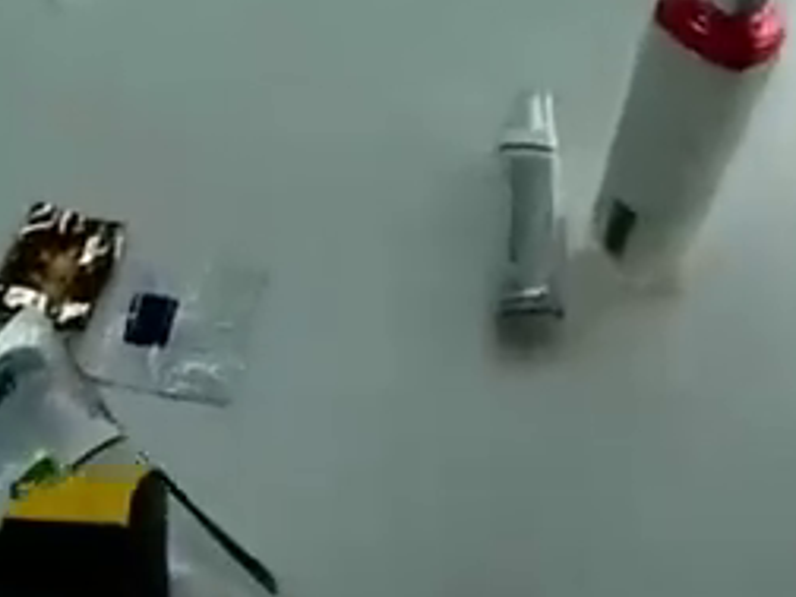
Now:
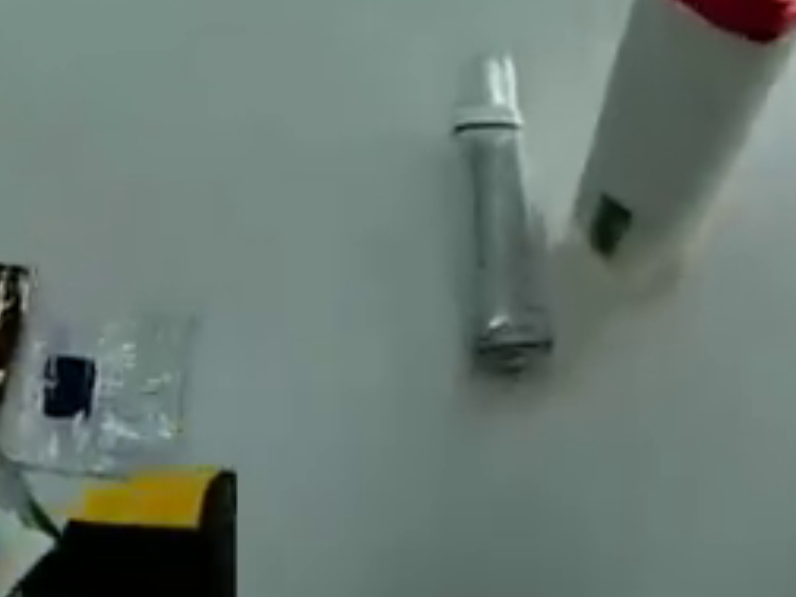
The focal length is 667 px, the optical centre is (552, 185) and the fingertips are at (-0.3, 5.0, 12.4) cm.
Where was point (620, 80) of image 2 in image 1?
[631, 106]
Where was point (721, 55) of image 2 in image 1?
[709, 83]
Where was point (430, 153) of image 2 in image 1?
[475, 168]
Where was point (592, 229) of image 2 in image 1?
[606, 231]
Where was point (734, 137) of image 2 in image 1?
[722, 156]
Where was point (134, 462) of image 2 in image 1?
[199, 386]
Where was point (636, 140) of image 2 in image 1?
[642, 153]
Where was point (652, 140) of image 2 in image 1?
[655, 153]
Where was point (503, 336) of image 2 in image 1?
[521, 303]
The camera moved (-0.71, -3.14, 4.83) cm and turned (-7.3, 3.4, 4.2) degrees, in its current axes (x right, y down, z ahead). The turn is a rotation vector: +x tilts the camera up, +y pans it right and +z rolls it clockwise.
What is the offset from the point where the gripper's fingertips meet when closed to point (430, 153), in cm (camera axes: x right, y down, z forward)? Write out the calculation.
Same point in image 1: (475, 168)
Lens distortion: small
With the camera's turn undone = (475, 168) rotated by (7.3, -3.4, -4.2) degrees = (429, 89)
Parallax in y = 89 - 153 = -64 px
Pixels from centre = 89 - 185 = -96 px
Depth = (focal length · move down - pixels from centre · move ahead) / parallax = (667 · (-3.14) - (-96) · 4.83) / (-64) = (-2094.38 - (-463.68)) / (-64) = -1630.7 / (-64) = 25.5 cm
Right of the camera = (x - centre x) · depth / focal length = (430 - 552) · 25.5 / 667 = -4.7 cm
Down from the camera = (y - centre y) · depth / focal length = (153 - 185) · 25.5 / 667 = -1.2 cm
From the fingertips = (right, down, depth) - fingertips = (-4.7, -1.2, 25.5) - (-0.3, 5.0, 12.4) = (-4.4, -6.2, 13.1) cm
Between the fingers? no
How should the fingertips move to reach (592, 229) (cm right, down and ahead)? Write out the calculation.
Same point in image 1: (606, 231)
Lens distortion: small
With the camera's turn undone = (606, 231) rotated by (7.3, -3.4, -4.2) degrees = (566, 143)
Parallax in y = 143 - 229 = -86 px
Pixels from centre = 143 - 185 = -42 px
Depth = (focal length · move down - pixels from centre · move ahead) / parallax = (667 · (-3.14) - (-42) · 4.83) / (-86) = (-2094.38 - (-202.86)) / (-86) = -1891.52 / (-86) = 22.0 cm
Right of the camera = (x - centre x) · depth / focal length = (592 - 552) · 22.0 / 667 = 1.3 cm
Down from the camera = (y - centre y) · depth / focal length = (229 - 185) · 22.0 / 667 = 1.5 cm
From the fingertips = (right, down, depth) - fingertips = (1.3, 1.5, 22.0) - (-0.3, 5.0, 12.4) = (1.6, -3.5, 9.6) cm
Between the fingers? no
